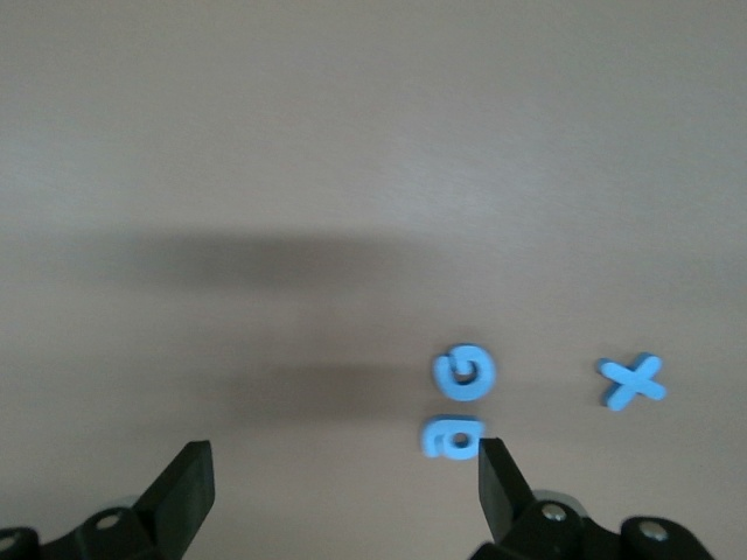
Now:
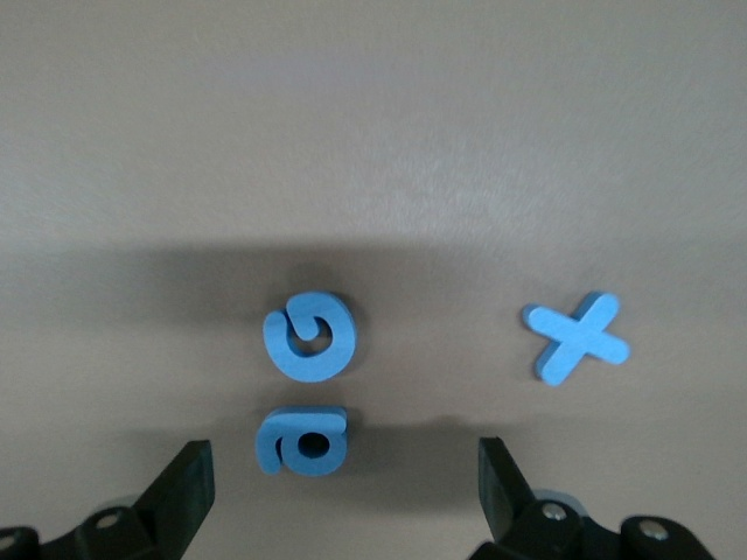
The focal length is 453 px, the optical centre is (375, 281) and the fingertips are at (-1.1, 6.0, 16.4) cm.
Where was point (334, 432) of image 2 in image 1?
[474, 433]
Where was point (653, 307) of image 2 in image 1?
[682, 365]
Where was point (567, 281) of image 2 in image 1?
[627, 344]
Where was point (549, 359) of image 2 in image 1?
[613, 394]
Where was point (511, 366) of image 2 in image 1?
[588, 396]
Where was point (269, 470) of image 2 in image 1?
[430, 453]
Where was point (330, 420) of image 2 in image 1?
[473, 425]
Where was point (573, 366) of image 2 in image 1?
[628, 400]
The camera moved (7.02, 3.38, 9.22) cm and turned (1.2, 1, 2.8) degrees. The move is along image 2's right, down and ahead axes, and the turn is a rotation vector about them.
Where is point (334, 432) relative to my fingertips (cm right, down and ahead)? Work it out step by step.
Same point in image 1: (474, 433)
Lens distortion: small
Corrected for the turn = (474, 433) rotated by (-1.2, -1, -2.8) degrees = (474, 438)
Parallax in x = 474 - 334 = 140 px
Pixels from centre = 474 - 375 = 99 px
Depth = (focal length * move right - pixels from centre * move ahead) / parallax = (453 * 7.02 - 99 * 9.22) / 140 = (3180.06 - 912.78) / 140 = 2267.28 / 140 = 16.2 cm
Right of the camera = (x - centre x) * depth / focal length = (334 - 375) * 16.2 / 453 = -1.5 cm
Down from the camera = (y - centre y) * depth / focal length = (432 - 281) * 16.2 / 453 = 5.4 cm
Offset = (right, down, depth) - fingertips = (-1.5, 5.4, 16.2) - (-1.1, 6.0, 16.4) = (-0.4, -0.6, -0.2) cm
Would closing now pinch that exact spot? yes
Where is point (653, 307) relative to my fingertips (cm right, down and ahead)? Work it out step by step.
Same point in image 1: (682, 365)
Lens distortion: small
Corrected for the turn = (682, 365) rotated by (-1.2, -1, -2.8) degrees = (676, 359)
Parallax in y = 359 - 307 = 52 px
Pixels from centre = 359 - 281 = 78 px
Depth = (focal length * move down - pixels from centre * move ahead) / parallax = (453 * 3.38 - 78 * 9.22) / 52 = (1531.14 - 719.16) / 52 = 811.98 / 52 = 15.6 cm
Right of the camera = (x - centre x) * depth / focal length = (653 - 375) * 15.6 / 453 = 9.6 cm
Down from the camera = (y - centre y) * depth / focal length = (307 - 281) * 15.6 / 453 = 0.9 cm
Offset = (right, down, depth) - fingertips = (9.6, 0.9, 15.6) - (-1.1, 6.0, 16.4) = (10.7, -5.1, -0.8) cm
Would closing now pinch that exact spot? no
